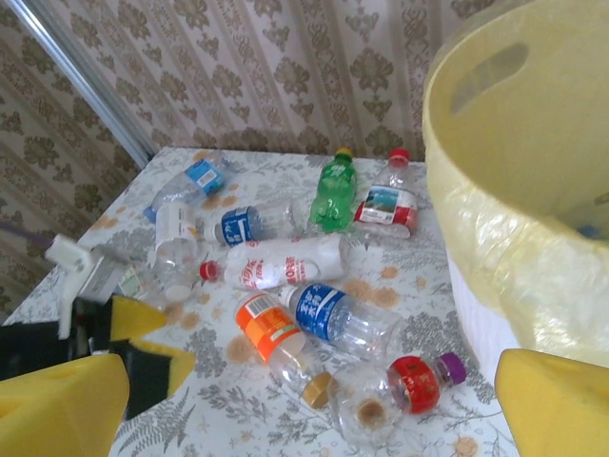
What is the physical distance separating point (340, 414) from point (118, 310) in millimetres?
269

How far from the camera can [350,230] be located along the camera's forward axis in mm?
581

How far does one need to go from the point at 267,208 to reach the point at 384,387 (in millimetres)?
311

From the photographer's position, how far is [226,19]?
0.592 meters

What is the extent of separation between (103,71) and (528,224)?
2.981 ft

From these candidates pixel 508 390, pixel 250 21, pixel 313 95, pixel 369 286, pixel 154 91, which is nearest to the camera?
pixel 508 390

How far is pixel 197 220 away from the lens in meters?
0.712

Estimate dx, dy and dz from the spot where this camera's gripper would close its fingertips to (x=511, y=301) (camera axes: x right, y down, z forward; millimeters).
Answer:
(95, -1, 80)

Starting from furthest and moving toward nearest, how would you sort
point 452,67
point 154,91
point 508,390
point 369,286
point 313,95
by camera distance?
point 154,91 → point 313,95 → point 369,286 → point 452,67 → point 508,390

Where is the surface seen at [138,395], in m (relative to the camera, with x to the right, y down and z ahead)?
(-0.135, 0.134, 0.294)

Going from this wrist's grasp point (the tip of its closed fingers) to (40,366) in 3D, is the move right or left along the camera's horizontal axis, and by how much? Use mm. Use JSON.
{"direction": "left", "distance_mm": 211}

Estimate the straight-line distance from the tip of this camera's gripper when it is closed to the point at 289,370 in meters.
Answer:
0.361

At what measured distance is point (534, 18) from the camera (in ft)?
0.931

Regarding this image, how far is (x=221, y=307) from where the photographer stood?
0.564m

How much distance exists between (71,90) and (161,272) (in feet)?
1.692

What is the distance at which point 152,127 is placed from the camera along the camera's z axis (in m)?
0.898

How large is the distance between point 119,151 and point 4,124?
0.804 feet

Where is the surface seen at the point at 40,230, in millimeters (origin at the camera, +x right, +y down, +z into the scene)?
(-570, 6, 784)

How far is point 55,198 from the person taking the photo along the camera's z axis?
0.804 metres

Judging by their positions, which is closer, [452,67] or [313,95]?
[452,67]

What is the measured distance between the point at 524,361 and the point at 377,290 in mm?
425

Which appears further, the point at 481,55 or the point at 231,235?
the point at 231,235

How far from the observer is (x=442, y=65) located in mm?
263

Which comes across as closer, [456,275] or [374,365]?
[456,275]

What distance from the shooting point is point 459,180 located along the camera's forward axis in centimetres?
19.4

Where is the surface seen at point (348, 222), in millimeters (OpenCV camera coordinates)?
(63, -9, 570)

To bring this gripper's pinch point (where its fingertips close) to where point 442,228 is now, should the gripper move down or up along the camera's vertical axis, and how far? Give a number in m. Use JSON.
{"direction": "up", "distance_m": 0.036}
